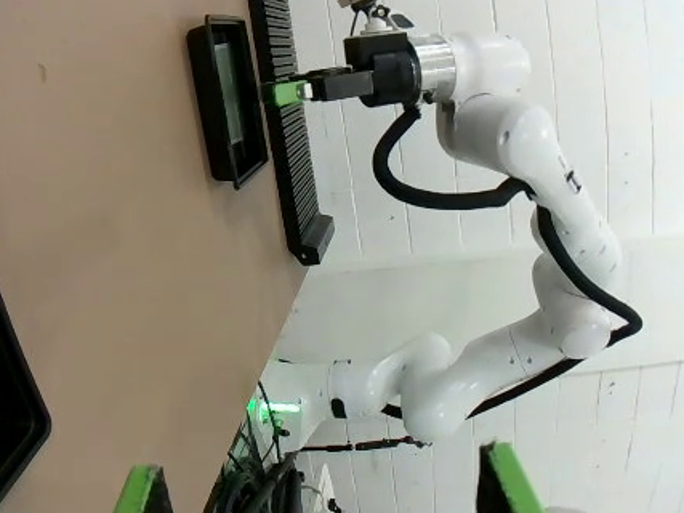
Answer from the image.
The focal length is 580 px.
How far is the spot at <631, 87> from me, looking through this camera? approx. 1.8 meters
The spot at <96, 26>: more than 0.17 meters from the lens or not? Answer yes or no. yes
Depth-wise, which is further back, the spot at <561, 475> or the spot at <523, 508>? the spot at <561, 475>
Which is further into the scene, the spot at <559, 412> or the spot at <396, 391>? the spot at <559, 412>
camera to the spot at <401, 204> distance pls approx. 2.1 meters
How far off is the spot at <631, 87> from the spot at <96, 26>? approx. 1.9 meters
